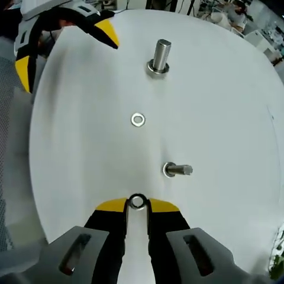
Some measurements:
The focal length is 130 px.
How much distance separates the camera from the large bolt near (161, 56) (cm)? 14
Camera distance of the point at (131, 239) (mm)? 135
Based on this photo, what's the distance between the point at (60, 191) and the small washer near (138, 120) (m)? 0.15
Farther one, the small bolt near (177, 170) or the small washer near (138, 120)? small washer
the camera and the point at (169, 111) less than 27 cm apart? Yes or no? yes
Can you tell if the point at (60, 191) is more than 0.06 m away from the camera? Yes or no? yes
